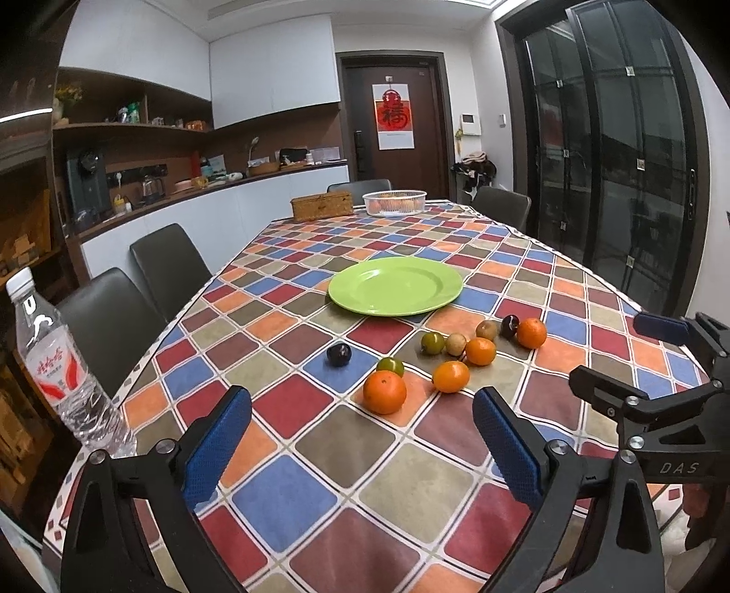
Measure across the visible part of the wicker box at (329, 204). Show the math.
True size ≈ 24.6 cm
Edge pixels: (292, 210), (352, 201)
Size in pixels = √((352 − 292)² + (210 − 201)²) = 61 px
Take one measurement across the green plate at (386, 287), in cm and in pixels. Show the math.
True size ≈ 21.4 cm
Edge pixels: (329, 286), (462, 286)
Size in pixels = 462 − 329 = 133 px
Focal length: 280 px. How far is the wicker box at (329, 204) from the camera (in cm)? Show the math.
Depth = focal length × true size / size in pixels = 280 × 24.6 / 61 = 112.9 cm
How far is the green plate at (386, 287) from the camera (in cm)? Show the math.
Depth = focal length × true size / size in pixels = 280 × 21.4 / 133 = 45.1 cm
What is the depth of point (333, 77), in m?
1.53
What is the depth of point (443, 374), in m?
0.25
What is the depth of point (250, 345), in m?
0.37
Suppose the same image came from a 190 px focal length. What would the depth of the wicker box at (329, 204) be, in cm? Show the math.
Depth = focal length × true size / size in pixels = 190 × 24.6 / 61 = 76.6 cm
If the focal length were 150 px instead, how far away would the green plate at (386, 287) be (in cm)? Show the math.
Depth = focal length × true size / size in pixels = 150 × 21.4 / 133 = 24.1 cm
